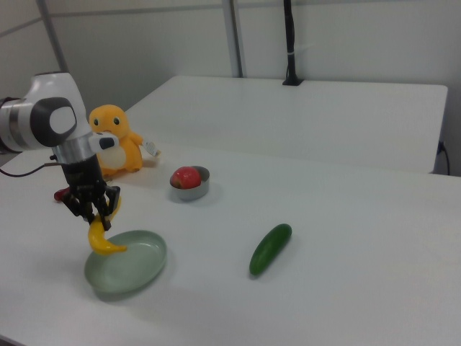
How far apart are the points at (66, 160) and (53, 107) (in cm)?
13.6
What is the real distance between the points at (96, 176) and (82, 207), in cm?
8.7
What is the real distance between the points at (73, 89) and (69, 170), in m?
0.167
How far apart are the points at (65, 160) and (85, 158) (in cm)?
4.0
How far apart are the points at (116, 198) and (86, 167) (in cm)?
9.9
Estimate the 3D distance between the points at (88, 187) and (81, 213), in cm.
7.6
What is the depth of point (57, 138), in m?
0.805
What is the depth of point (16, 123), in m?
0.777
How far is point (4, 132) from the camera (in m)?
0.787
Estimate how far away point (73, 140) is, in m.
0.882
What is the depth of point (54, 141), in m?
0.806
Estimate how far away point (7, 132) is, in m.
0.786
